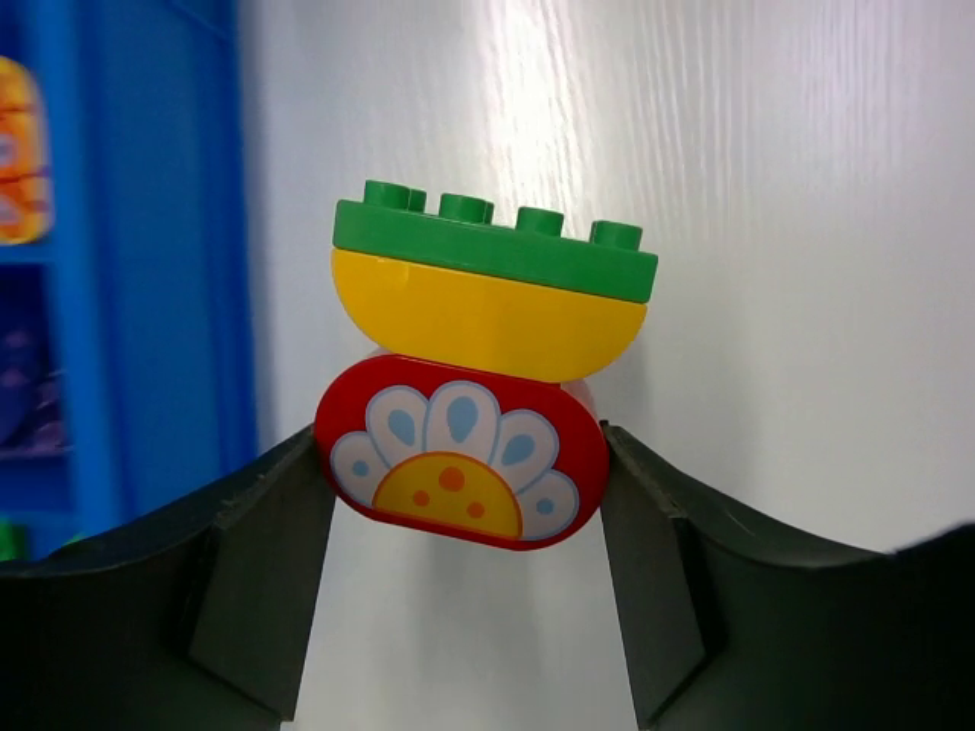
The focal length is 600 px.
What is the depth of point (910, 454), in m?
0.202
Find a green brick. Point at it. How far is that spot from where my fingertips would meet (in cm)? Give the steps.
Where the fingertips would meet: at (466, 440), depth ≈ 14.9 cm
Green brick: at (607, 265), depth ≈ 11.5 cm
Forward = object depth − fingertip depth = 11.5 − 14.9 = -3.4 cm
Right of the fingertips ≈ 2.9 cm
Down from the fingertips ≈ -3.8 cm
Distance = √(forward² + right² + down²) = √((-3.4)² + 2.9² + (-3.8)²) = 5.9 cm
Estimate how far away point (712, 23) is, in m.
0.193
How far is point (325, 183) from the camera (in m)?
0.220
